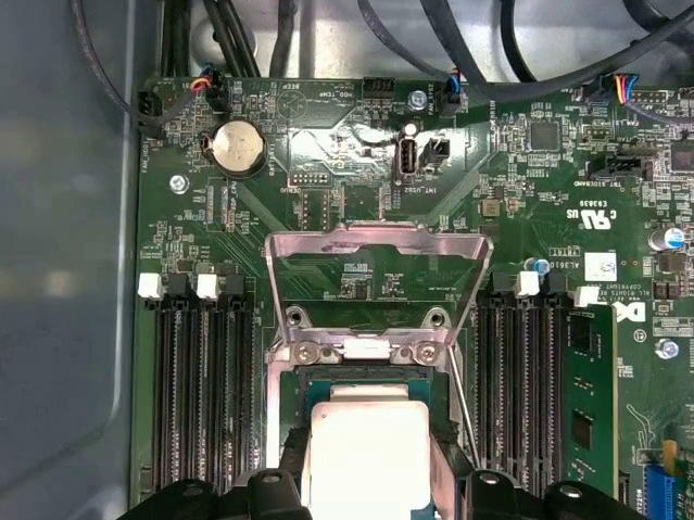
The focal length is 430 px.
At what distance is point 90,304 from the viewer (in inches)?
5.63

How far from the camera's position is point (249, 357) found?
16.5 cm

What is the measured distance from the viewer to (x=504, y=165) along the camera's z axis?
17.4cm

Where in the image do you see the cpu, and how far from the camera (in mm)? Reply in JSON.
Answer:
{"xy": [369, 448], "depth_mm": 151}

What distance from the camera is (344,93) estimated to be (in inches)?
6.88

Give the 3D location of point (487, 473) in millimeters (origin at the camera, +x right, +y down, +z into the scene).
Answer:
(34, 53, 104)

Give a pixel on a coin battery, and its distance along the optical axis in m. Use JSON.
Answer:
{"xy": [237, 147], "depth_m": 0.167}

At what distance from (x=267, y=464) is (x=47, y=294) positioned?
0.324 ft

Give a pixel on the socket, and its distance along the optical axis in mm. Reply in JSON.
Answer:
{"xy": [364, 379], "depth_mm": 160}

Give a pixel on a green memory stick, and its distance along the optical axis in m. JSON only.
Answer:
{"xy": [592, 411], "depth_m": 0.147}

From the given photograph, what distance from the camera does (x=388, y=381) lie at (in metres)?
0.16

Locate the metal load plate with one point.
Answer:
(380,241)

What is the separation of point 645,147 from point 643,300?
63 mm

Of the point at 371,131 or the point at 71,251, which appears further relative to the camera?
the point at 371,131

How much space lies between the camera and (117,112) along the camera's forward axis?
16.0 cm

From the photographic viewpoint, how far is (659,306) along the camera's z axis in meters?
0.17

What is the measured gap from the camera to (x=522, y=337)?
0.17 m

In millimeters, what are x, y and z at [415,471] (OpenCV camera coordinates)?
(24, 75, 151)

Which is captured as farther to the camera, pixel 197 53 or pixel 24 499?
pixel 197 53

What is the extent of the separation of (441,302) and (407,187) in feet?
0.16

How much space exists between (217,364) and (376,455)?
2.69 inches

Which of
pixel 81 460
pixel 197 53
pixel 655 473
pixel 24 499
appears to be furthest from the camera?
pixel 197 53
